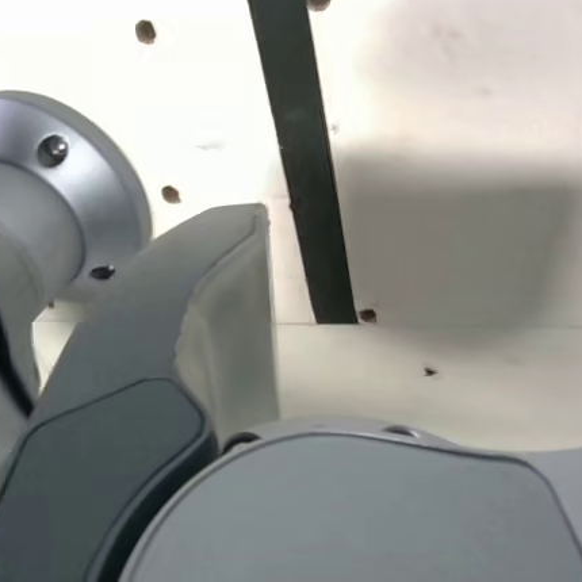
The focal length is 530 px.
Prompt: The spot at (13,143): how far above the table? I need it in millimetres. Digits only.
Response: 19

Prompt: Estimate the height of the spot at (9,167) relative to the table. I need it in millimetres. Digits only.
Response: 25

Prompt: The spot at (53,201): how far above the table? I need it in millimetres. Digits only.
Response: 27

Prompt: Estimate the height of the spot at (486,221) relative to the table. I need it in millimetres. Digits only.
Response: 0

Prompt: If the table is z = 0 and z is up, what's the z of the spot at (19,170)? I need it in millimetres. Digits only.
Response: 24

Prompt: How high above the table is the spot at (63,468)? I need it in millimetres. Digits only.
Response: 157

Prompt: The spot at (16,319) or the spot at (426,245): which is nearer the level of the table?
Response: spot at (426,245)

